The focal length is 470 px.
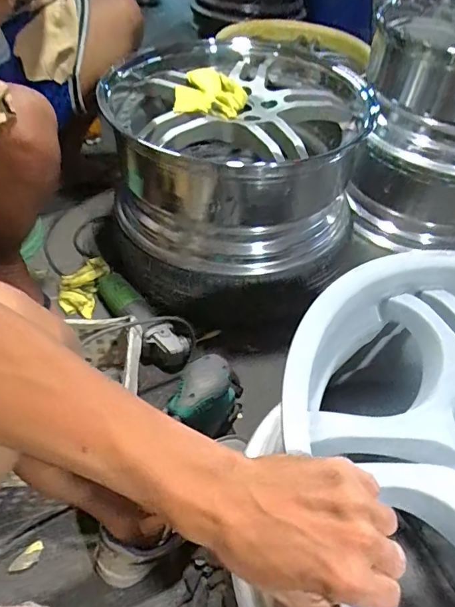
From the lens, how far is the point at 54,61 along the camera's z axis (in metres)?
0.959

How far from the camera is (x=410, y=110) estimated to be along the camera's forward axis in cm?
104.1

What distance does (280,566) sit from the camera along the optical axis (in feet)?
0.840

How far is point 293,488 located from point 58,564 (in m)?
0.528

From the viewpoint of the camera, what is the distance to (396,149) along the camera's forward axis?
1.105 meters

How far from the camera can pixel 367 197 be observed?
3.986ft

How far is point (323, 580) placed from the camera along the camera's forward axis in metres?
0.249

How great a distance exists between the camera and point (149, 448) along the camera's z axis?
10.45 inches

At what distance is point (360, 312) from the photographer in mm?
481

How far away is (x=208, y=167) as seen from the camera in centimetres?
77.3

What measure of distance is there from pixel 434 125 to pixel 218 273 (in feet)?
2.004

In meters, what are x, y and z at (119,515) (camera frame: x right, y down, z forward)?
(-0.125, 0.246, 0.543)

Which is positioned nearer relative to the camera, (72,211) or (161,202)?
(161,202)

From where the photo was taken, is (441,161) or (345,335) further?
(441,161)

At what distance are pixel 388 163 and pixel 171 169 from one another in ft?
1.974

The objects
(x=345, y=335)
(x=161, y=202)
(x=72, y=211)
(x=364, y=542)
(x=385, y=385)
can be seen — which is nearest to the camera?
(x=364, y=542)

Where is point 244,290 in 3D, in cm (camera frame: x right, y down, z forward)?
(3.3, -2.5, 88.2)

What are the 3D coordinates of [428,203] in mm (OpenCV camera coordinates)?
(493, -247, 1147)

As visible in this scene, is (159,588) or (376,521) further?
(159,588)

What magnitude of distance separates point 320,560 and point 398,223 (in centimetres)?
110.2

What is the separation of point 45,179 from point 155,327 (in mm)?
320

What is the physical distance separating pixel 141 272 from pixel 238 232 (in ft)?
0.746

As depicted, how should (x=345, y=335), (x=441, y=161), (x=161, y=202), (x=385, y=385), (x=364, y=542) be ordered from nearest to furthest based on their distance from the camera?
(x=364, y=542) → (x=345, y=335) → (x=385, y=385) → (x=161, y=202) → (x=441, y=161)
